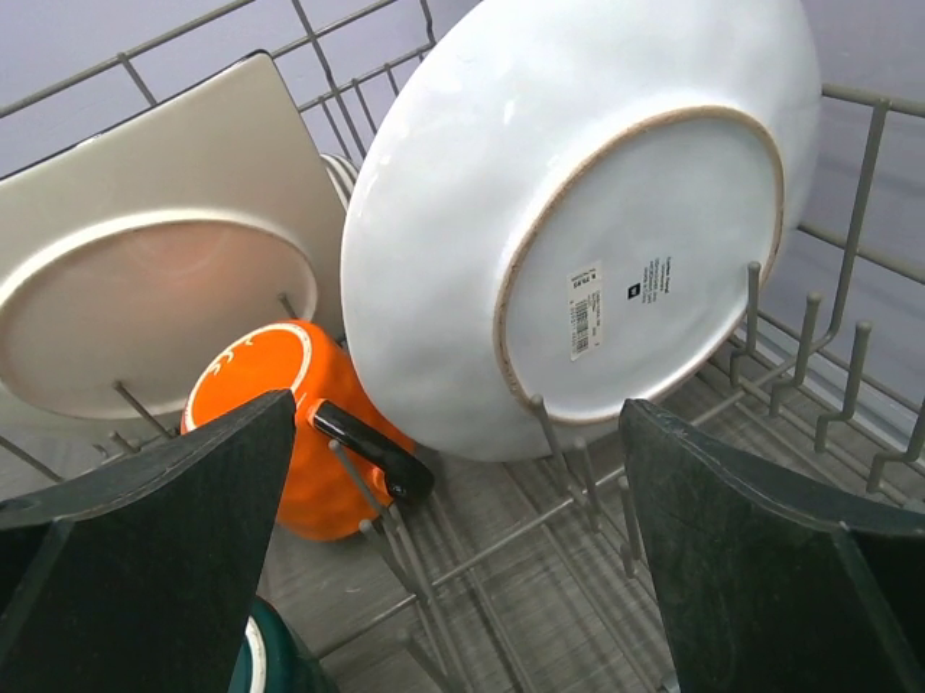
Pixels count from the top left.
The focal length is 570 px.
the plate at (159, 237) distance (gripper tips) = 21.3cm
the orange mug depth along approach from fingertips = 10.2cm
TCP advance needed to reach the dish rack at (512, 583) = 0.7cm
